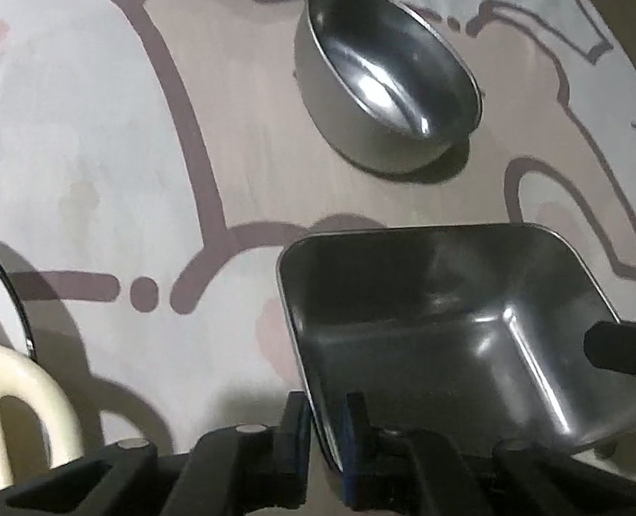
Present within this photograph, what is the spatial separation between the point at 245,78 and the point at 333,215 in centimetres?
8.9

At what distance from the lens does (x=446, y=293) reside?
22.3cm

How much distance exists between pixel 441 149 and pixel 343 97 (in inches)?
2.18

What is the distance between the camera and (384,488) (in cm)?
9.6

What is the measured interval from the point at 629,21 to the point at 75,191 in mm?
2812

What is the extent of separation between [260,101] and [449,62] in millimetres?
104

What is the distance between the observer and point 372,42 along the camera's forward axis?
0.952 feet

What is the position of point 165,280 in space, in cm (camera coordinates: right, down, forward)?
(-6.2, 0.9, 21.4)

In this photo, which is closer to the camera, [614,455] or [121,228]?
[121,228]

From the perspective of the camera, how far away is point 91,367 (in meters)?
0.189

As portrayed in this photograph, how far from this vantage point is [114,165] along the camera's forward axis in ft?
0.743

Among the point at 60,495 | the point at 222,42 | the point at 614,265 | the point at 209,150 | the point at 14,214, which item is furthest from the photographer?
the point at 614,265

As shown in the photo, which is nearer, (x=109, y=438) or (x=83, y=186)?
(x=109, y=438)

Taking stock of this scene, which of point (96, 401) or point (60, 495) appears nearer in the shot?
point (60, 495)

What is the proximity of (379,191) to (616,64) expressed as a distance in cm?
35.2

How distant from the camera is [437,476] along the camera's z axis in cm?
8.2

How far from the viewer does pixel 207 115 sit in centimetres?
25.5

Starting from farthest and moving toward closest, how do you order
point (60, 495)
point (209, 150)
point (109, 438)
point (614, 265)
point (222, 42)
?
point (614, 265)
point (222, 42)
point (209, 150)
point (109, 438)
point (60, 495)

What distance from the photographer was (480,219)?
0.288 m

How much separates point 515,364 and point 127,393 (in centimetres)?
15.9

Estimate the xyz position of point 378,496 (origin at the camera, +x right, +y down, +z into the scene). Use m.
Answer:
(0.012, 0.046, 0.097)

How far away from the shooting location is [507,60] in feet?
1.206

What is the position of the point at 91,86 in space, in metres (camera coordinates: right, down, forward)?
(-0.111, -0.085, 0.238)
